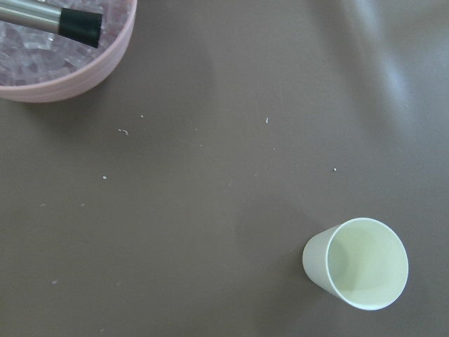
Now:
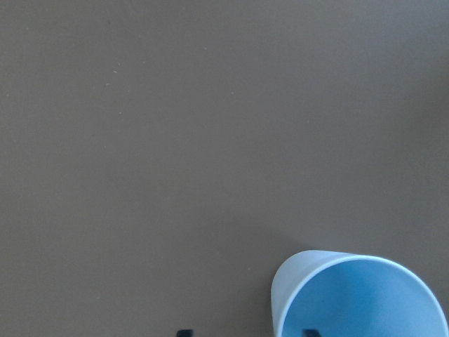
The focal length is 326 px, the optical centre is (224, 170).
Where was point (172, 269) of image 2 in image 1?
out of view
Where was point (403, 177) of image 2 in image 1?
out of view
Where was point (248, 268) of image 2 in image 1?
out of view
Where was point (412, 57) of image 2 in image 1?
out of view
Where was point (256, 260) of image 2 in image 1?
out of view
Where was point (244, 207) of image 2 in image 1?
out of view
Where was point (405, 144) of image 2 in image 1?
out of view
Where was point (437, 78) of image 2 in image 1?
out of view
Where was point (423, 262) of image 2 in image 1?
out of view
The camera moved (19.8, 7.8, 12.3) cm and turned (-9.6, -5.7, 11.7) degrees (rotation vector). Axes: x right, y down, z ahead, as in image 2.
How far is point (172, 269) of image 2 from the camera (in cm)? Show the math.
Match in image 1: out of view, so can't triangulate
Depth ~ 22.5 cm
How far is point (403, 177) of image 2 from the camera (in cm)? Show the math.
Match in image 1: out of view, so can't triangulate
Depth ~ 23.2 cm
